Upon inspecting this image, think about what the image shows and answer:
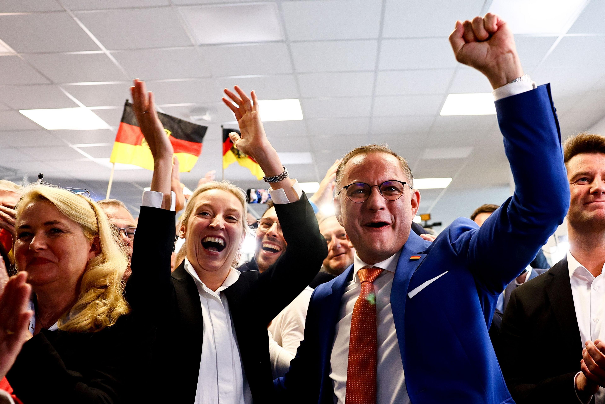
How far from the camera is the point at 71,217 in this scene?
155cm

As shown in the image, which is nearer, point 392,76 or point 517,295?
point 517,295

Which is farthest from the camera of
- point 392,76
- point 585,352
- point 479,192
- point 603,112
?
point 479,192

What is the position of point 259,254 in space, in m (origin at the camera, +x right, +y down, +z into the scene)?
(-0.27, 0.33, 2.79)

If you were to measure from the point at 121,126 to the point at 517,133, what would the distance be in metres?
4.11

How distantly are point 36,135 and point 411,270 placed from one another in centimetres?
642

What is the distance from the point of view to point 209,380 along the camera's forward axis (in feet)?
4.55

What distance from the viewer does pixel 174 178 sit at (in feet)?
7.13

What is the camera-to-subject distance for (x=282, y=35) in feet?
12.5

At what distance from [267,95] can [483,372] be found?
14.0 ft

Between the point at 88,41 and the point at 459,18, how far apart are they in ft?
10.4

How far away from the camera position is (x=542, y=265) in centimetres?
341

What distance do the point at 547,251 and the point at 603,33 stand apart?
14.5 ft

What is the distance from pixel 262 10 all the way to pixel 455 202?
8680mm

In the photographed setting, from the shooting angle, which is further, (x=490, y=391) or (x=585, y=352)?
(x=585, y=352)

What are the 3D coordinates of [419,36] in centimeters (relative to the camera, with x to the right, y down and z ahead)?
(101, -143, 383)

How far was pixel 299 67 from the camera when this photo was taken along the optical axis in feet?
14.3

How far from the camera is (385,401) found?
3.97 ft

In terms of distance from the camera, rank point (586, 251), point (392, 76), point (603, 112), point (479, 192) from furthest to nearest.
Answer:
point (479, 192) → point (603, 112) → point (392, 76) → point (586, 251)

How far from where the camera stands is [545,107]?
1.03 metres

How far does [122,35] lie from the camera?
3.81 m

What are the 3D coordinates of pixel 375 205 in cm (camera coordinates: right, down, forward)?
(23, 1, 139)
